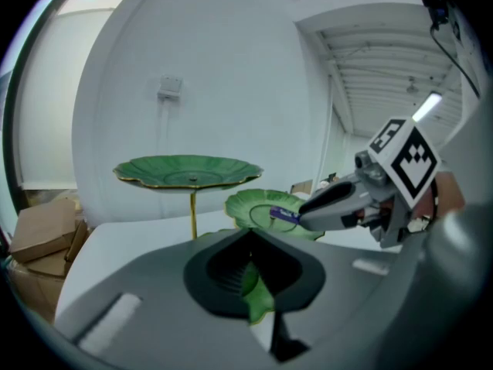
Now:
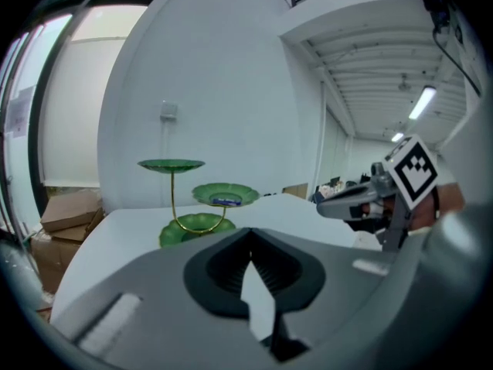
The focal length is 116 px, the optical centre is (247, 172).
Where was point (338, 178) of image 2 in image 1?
[334, 174]
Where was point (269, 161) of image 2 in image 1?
[282, 156]
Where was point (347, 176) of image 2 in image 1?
[343, 172]
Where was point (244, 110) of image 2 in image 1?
[260, 95]
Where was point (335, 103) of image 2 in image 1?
[339, 98]
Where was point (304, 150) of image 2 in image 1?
[312, 145]
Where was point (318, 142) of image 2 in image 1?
[324, 138]
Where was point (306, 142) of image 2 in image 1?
[314, 136]
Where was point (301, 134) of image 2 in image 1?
[311, 128]
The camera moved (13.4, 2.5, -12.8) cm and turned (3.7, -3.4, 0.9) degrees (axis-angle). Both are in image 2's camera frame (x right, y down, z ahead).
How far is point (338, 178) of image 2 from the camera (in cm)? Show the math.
Match in image 1: (334, 174)
Lens distortion: too large to triangulate
Depth by eye ≈ 361.6 cm
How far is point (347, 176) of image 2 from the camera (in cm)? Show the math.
Match in image 1: (343, 172)
Lens distortion: too large to triangulate
Depth by eye ≈ 406.1 cm
